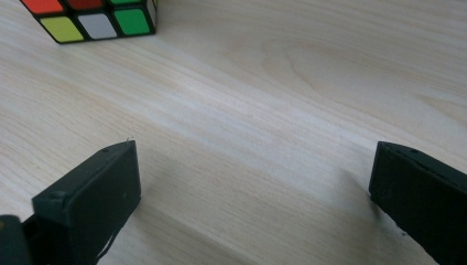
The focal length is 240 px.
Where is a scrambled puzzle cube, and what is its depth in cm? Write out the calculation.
Position in the image: (76, 20)
Edge pixels: (39, 22), (155, 22)
Size in the image = 155 - 39 = 116 px
Actual size ≈ 5.7 cm
Depth = focal length · actual size / size in the image = 240 · 5.7 / 116 = 11.8 cm
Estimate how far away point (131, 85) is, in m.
0.12
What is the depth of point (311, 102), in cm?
11.8
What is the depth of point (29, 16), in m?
0.14
